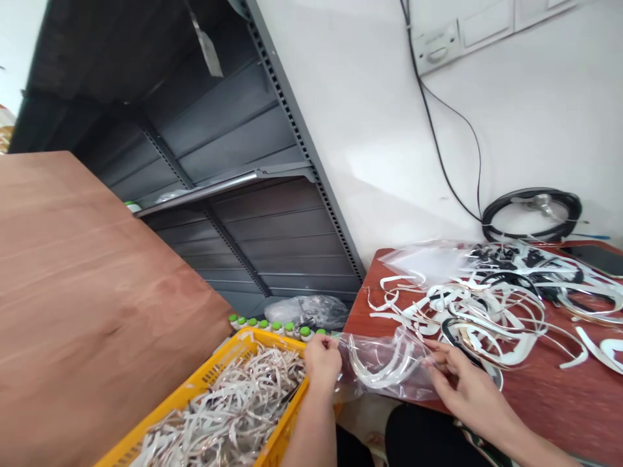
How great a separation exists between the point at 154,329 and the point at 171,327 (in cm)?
6.9

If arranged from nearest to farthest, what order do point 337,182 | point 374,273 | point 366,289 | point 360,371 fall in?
point 360,371 < point 366,289 < point 374,273 < point 337,182

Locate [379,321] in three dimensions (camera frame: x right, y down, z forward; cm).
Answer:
(16.3, 28.0, 48.7)

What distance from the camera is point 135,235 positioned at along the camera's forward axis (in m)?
0.846

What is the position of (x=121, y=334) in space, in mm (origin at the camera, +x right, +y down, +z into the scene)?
(-732, 514, 797)

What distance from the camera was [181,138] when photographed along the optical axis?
887mm

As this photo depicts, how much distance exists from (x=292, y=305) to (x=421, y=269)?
80.5 cm

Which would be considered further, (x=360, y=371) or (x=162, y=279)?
(x=162, y=279)

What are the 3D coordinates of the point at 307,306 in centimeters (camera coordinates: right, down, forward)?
(-1.8, 52.2, 109.8)

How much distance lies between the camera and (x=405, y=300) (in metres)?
0.522

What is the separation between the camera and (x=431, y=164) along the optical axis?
0.607 metres

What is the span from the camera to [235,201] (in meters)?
1.047

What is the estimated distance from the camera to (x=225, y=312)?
1.137 metres

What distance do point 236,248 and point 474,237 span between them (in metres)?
1.159

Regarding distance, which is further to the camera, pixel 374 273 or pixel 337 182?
pixel 337 182

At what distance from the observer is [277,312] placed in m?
1.101

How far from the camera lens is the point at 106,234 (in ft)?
2.553

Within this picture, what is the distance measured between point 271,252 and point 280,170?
2.321 feet

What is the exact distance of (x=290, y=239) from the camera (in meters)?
1.021

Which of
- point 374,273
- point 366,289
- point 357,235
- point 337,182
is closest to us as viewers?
point 366,289

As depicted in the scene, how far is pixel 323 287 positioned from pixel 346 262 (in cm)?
32.1

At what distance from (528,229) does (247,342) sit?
119.6 cm
